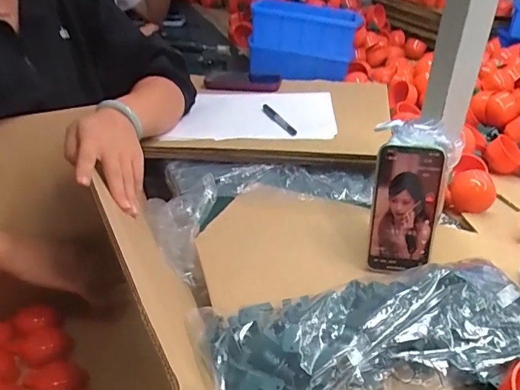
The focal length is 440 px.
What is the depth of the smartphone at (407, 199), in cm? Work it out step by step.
Opposite edges: (414, 146), (401, 270)
True size across the line of sight ≈ 14.2 cm
Size in pixels = √((414 − 401)² + (270 − 146)²) = 125 px
Distance = focal length × true size / size in pixels = 440 × 14.2 / 125 = 50.0 cm
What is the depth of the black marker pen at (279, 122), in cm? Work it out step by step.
Opposite edges: (262, 105), (296, 135)
True size across the line of sight ≈ 8.0 cm
Size in pixels = √((296 − 262)² + (135 − 105)²) = 45 px
Distance = focal length × true size / size in pixels = 440 × 8.0 / 45 = 78.2 cm
